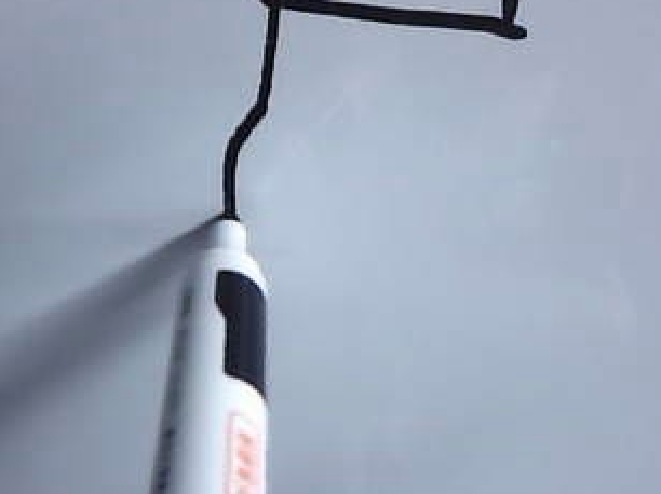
From where the camera sits, does the spot at pixel (590, 484) lie nearer than the pen at (212, 492)? (yes/no)
=> No.
Work out how far the spot at pixel (152, 285) is from the camera's viewpoint.
=> 0.193 meters.
the depth at the spot at pixel (243, 158)?
=> 0.183 meters.
Next, the distance between the spot at pixel (152, 285) and the pen at (212, 492).
=> 0.086 meters.
Check whether the distance from the camera to the spot at pixel (448, 460) is below 0.09 meters. (yes/no)
=> No.
For this image, determine the depth of the spot at pixel (385, 128).
=> 0.180 meters.
What's the range from the camera to the spot at pixel (420, 33)?
=> 0.171 meters.
What is the true 3D distance from the spot at pixel (590, 484) to the spot at pixel (420, 33)?
=> 0.106 meters.
